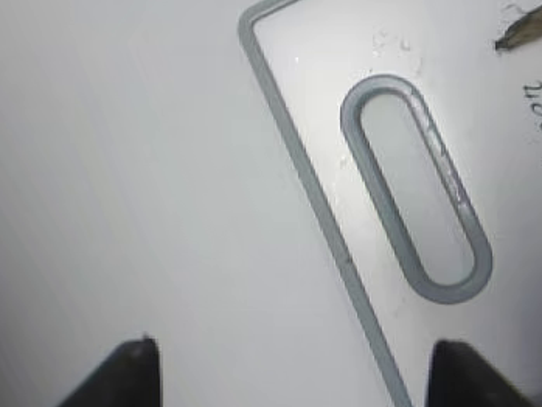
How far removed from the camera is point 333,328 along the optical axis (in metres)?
0.366

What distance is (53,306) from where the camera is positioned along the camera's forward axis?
1.318 ft

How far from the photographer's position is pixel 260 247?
0.374 m

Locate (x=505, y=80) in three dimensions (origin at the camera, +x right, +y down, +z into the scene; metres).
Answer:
(0.105, -0.055, 0.339)

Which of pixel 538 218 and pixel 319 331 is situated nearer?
pixel 538 218

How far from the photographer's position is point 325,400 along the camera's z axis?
1.206 ft

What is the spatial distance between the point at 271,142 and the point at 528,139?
4.69 inches

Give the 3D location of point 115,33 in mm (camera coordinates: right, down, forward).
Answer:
(-79, -87, 391)

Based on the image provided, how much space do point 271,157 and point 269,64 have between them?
45 mm

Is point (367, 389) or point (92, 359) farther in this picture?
point (92, 359)

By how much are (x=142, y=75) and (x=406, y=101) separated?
134mm

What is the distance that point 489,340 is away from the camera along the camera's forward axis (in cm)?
34.4

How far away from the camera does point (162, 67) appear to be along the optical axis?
0.385 meters

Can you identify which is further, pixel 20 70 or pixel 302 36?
pixel 20 70

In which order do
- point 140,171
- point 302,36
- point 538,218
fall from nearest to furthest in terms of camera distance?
1. point 538,218
2. point 302,36
3. point 140,171

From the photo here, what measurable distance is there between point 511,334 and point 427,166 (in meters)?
0.084

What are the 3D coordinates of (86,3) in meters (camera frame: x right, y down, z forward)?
(-0.095, -0.103, 0.394)

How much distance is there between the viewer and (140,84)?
38.8 cm

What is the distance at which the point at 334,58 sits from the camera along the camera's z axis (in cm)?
35.9

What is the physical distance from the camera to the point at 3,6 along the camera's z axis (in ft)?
1.332

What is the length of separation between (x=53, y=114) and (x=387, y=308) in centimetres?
19.8

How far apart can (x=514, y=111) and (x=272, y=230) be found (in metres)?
0.125

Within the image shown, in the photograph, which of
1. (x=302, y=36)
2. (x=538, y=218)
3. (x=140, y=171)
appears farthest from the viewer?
(x=140, y=171)
